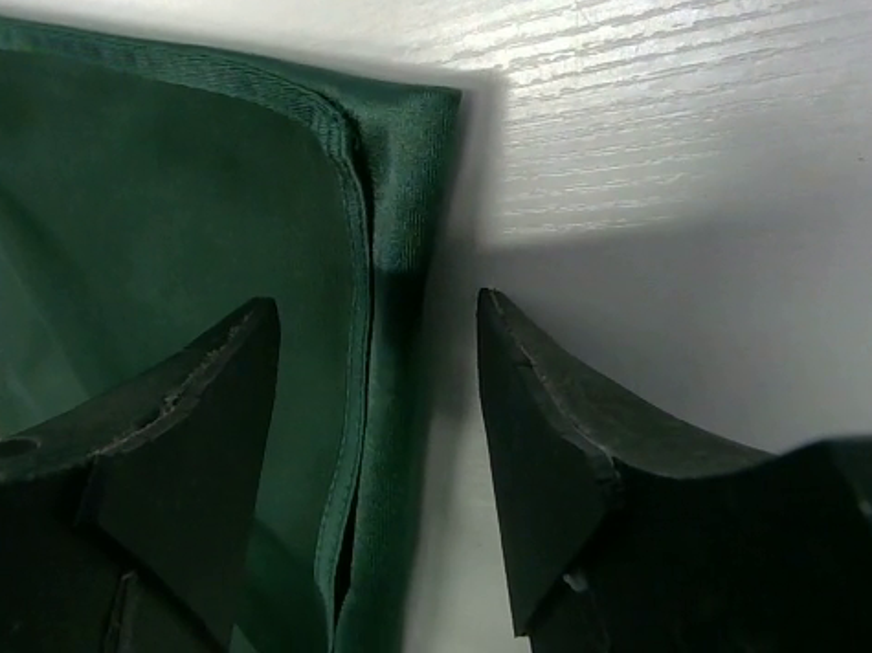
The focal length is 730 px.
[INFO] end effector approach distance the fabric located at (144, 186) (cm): 5
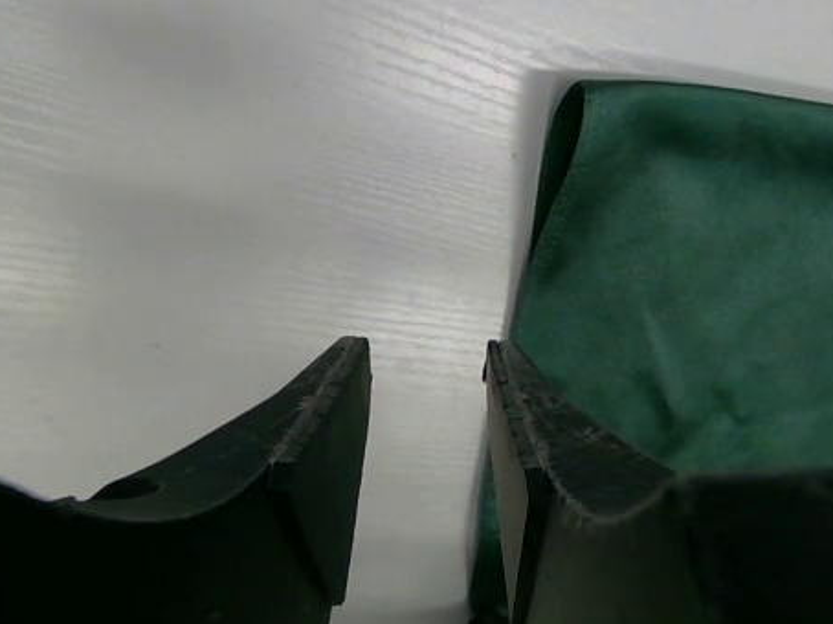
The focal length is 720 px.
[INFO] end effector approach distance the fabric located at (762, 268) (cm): 11
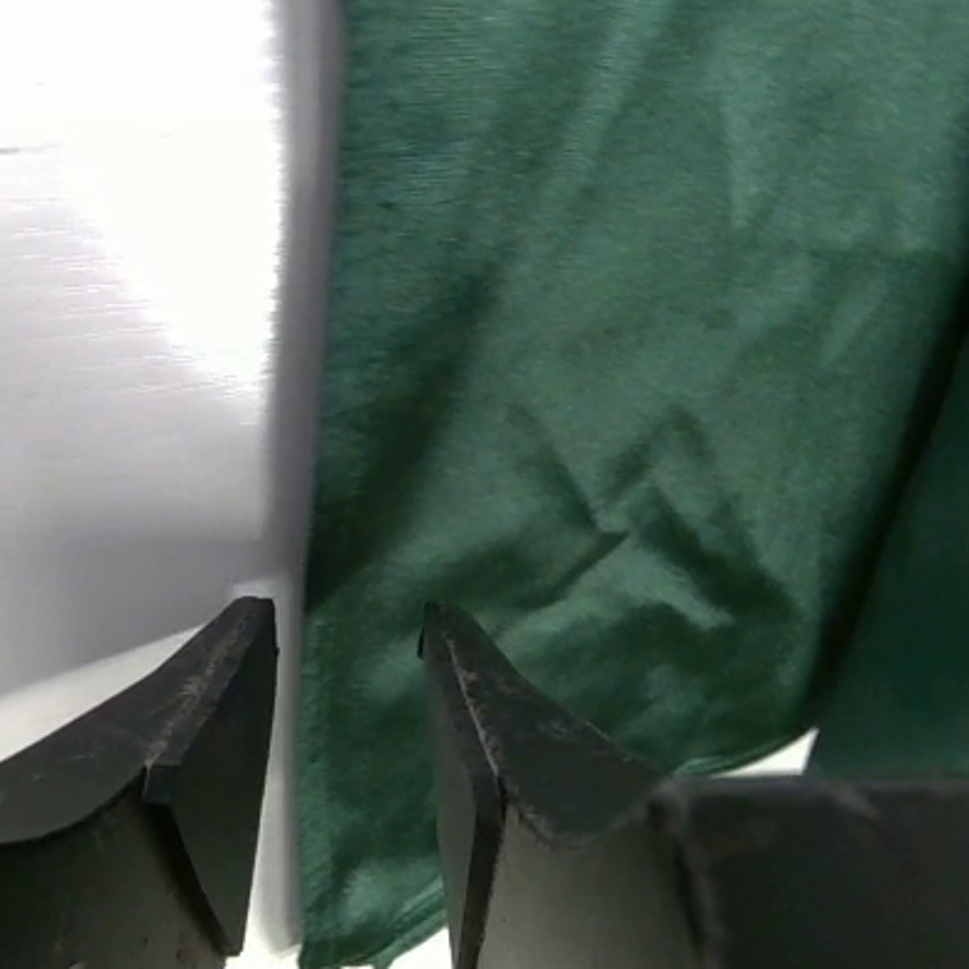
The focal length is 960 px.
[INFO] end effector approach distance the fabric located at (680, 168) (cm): 6
